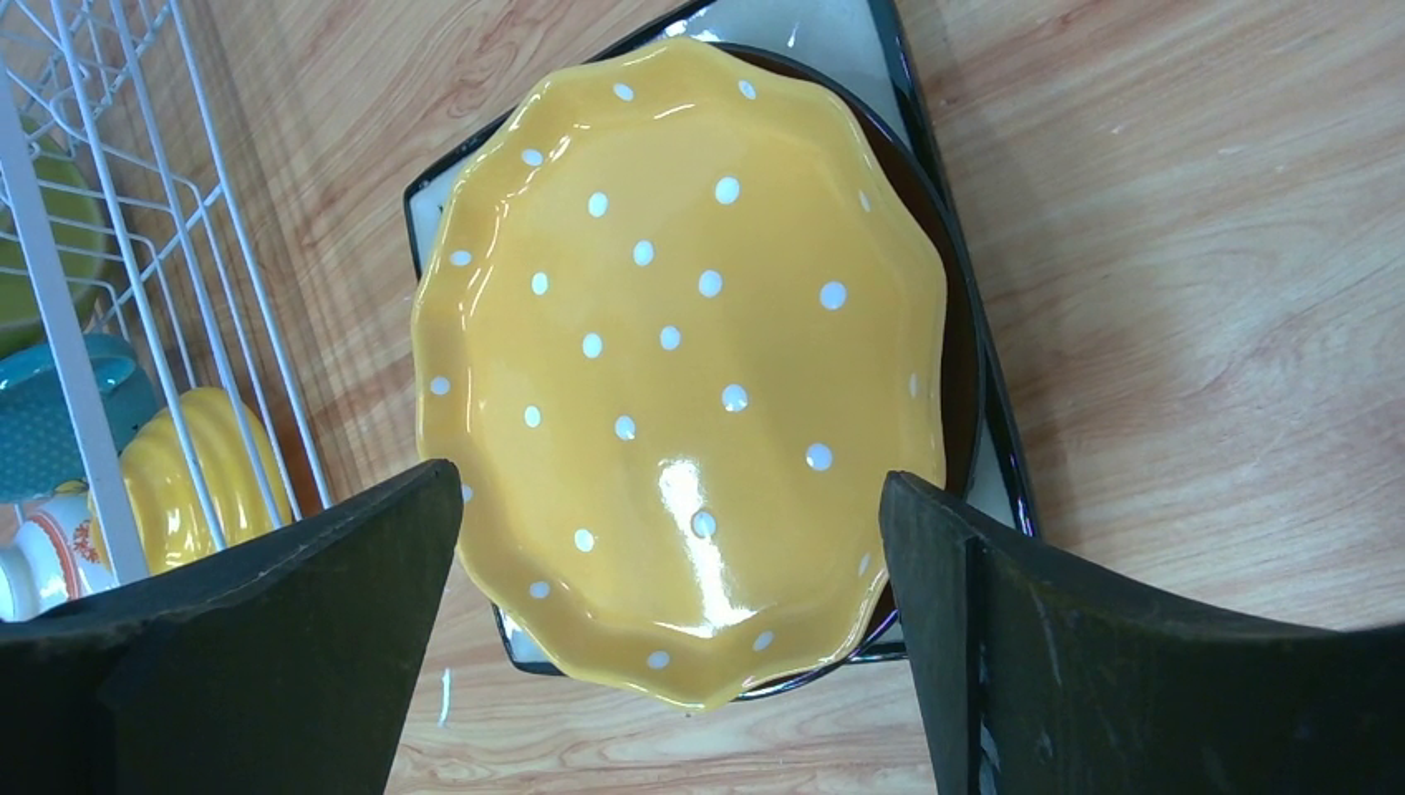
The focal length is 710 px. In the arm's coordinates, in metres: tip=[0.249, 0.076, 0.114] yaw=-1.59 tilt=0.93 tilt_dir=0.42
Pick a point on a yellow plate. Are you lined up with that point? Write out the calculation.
Yellow plate: at (680, 348)
Going straight down, the gripper lands at: (783, 443)
Offset right in the picture ~ -0.034 m
Offset up in the picture ~ 0.027 m
Picture right, in the arm's axes = (cos(yaw), sin(yaw)) = (cos(-1.59), sin(-1.59)) = (-0.019, -1.000)
Picture up, in the arm's axes = (-sin(yaw), cos(yaw)) = (1.000, -0.019)
Move = offset right * picture right + offset up * picture up = -0.034 * (-0.019, -1.000) + 0.027 * (1.000, -0.019) = (0.028, 0.033) m
New position = tip + move = (0.249, 0.076) + (0.028, 0.033) = (0.277, 0.109) m
Length of the move = sqrt(0.028**2 + 0.033**2) = 0.043 m
Lined up (within 0.02 m)? 0.043 >= 0.02, so no
